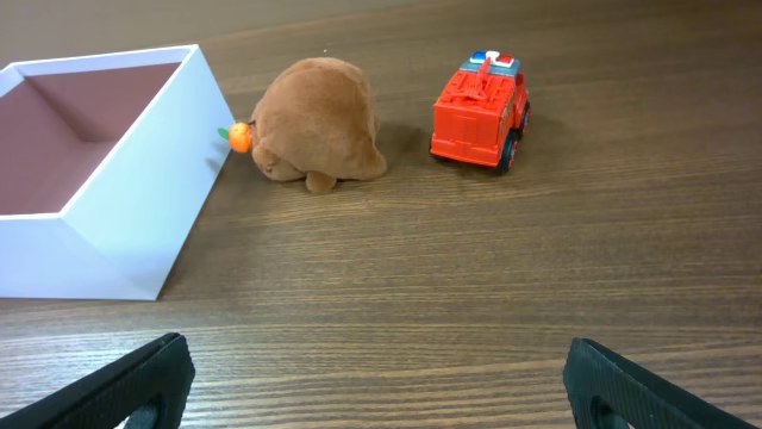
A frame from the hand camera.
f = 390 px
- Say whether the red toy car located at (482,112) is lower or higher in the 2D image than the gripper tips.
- Higher
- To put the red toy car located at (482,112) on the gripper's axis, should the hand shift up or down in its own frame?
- Up
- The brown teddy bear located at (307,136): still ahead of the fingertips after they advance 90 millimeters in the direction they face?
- Yes
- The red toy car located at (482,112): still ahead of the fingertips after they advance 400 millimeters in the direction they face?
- No
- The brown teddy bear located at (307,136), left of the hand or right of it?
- Left
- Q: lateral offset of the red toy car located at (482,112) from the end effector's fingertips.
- Right: 2.7 inches
